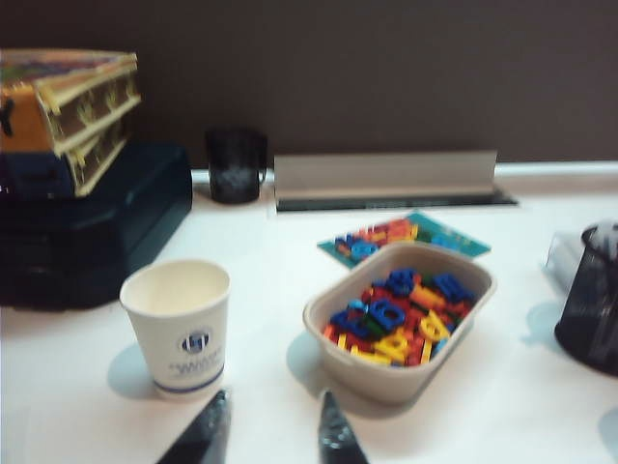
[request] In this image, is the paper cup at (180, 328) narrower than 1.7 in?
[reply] no
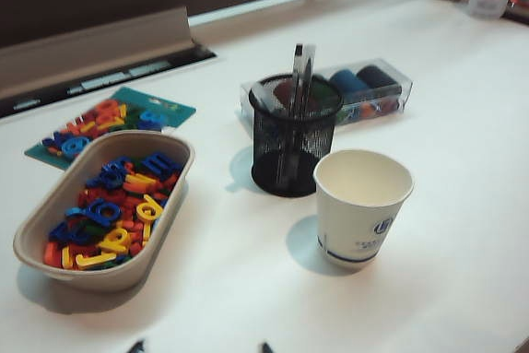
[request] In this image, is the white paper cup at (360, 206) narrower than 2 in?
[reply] no
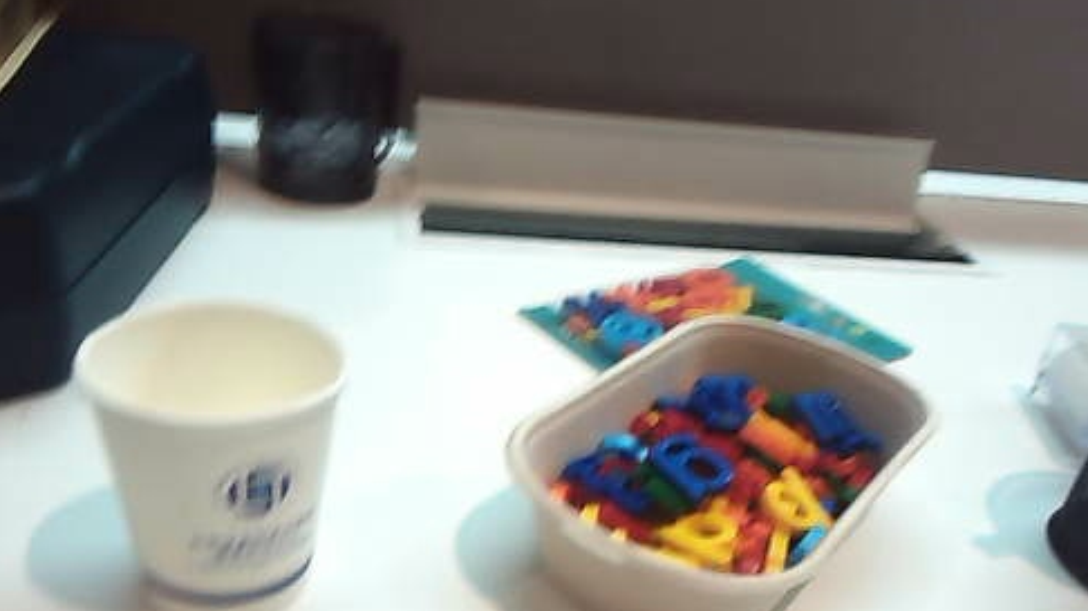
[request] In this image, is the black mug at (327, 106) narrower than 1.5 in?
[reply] no
